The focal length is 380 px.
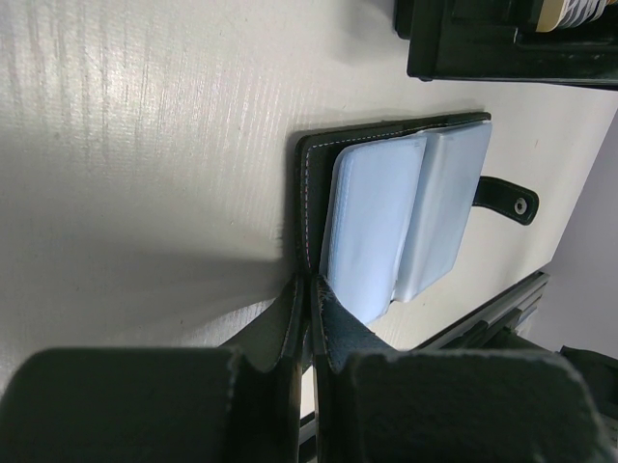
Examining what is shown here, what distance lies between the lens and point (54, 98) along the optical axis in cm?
7.3

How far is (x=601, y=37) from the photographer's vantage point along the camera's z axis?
0.306 ft

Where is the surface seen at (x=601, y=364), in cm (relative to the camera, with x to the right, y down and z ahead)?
(30.5, 14.3, 39.4)

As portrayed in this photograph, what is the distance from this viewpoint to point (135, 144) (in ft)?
0.28

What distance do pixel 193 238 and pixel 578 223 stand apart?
751mm

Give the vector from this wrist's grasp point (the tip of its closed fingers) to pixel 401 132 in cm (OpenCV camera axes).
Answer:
(3.8, -5.8, 0.6)

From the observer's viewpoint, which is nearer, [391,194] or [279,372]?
[279,372]

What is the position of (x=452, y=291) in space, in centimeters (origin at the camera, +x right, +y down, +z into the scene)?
(11.3, 5.0, 30.6)

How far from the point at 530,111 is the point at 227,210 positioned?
262 millimetres

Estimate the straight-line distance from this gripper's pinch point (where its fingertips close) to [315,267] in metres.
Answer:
0.006

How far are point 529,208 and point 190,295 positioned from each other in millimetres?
195

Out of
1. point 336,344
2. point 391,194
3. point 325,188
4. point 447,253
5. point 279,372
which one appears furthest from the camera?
point 447,253

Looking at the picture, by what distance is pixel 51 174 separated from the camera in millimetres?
77

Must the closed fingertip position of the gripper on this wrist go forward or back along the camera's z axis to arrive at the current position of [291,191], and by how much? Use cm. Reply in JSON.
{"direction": "back", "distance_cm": 2.0}

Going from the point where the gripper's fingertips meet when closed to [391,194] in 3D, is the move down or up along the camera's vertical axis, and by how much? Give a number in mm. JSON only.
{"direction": "up", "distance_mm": 32}

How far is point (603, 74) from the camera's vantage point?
9.4 cm

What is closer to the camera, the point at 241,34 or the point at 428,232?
the point at 241,34

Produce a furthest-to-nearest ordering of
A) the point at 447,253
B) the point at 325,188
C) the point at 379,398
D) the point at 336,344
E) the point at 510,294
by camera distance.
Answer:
the point at 510,294, the point at 447,253, the point at 325,188, the point at 336,344, the point at 379,398

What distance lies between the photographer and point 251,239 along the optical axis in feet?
0.41

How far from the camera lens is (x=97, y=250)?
0.09 m

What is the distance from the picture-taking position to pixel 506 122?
9.86 inches

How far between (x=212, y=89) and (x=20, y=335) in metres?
0.07

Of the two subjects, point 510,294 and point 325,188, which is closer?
point 325,188

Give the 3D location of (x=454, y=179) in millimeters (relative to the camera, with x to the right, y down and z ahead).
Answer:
(71, -26, 192)

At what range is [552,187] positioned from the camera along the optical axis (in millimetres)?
437

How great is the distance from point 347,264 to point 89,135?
0.10 m
